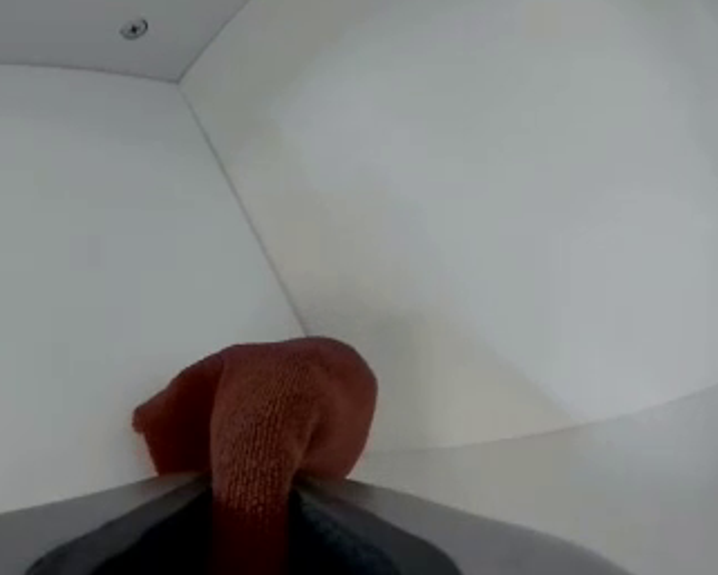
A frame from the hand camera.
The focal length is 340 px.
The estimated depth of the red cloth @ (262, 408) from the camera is 3.8 inches.
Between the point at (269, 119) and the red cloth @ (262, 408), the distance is 6.5 inches.
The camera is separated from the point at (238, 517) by 3.2 inches.
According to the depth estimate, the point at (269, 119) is 7.3 inches from the camera.
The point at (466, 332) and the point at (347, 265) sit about 2.9 inches from each other.
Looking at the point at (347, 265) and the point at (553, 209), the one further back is the point at (347, 265).
